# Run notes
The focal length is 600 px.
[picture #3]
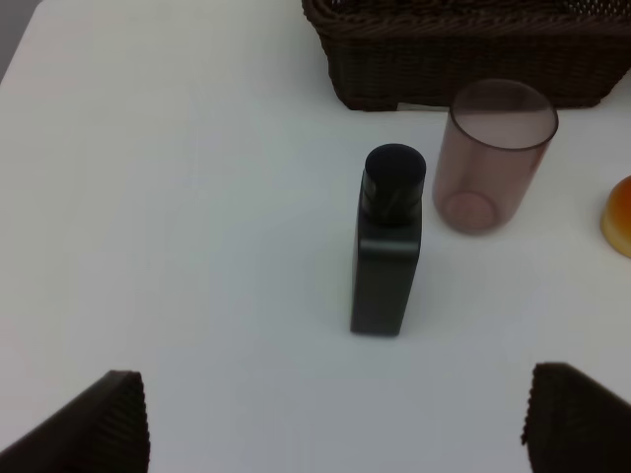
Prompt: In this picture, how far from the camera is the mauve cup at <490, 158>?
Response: 0.37 meters

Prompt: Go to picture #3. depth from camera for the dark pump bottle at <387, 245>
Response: 0.31 meters

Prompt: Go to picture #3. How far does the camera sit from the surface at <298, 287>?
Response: 0.41 meters

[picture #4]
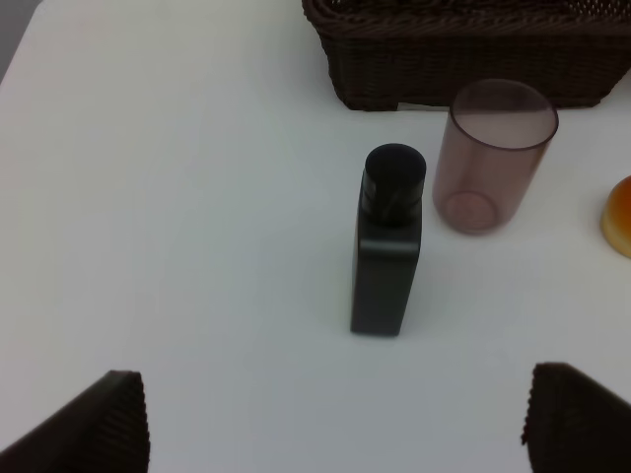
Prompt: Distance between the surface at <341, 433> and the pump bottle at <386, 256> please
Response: 0.11 meters

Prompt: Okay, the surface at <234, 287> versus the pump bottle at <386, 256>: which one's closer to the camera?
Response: The pump bottle at <386, 256>

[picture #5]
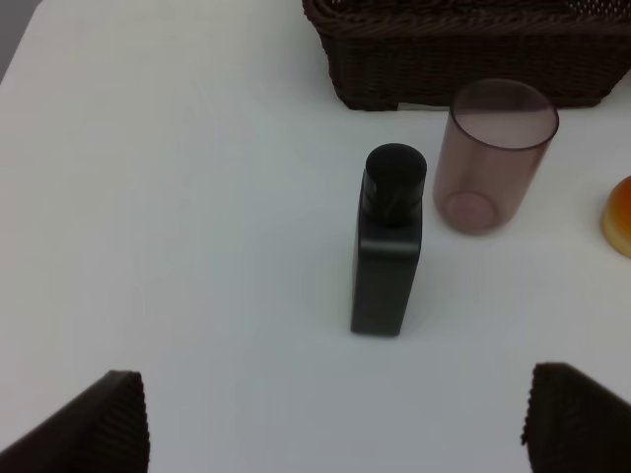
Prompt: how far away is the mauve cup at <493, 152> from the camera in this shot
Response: 0.36 meters

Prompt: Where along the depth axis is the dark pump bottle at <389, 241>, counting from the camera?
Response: 0.31 meters

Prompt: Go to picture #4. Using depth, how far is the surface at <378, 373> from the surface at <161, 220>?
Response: 0.19 meters

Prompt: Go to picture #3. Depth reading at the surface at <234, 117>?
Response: 0.50 meters

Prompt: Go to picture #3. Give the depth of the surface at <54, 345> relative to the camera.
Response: 0.38 meters

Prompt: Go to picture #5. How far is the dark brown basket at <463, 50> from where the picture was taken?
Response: 0.44 meters

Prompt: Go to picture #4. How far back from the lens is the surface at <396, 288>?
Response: 0.34 meters

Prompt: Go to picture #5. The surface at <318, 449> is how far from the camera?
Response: 0.34 meters

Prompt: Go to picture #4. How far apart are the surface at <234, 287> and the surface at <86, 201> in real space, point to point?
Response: 0.14 meters

